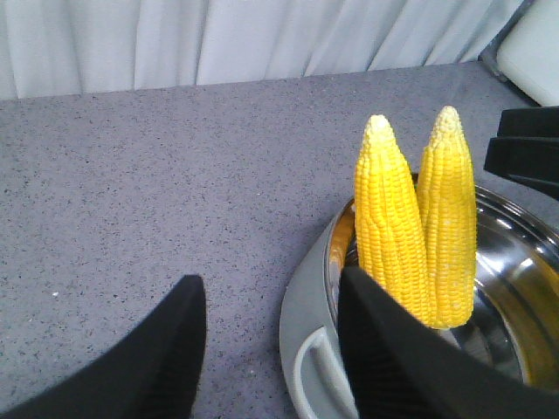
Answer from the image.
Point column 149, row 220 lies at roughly 44.6 cm from the camera.
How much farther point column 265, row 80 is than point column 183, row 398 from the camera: 55.9 cm.
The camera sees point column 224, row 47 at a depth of 57.6 cm.
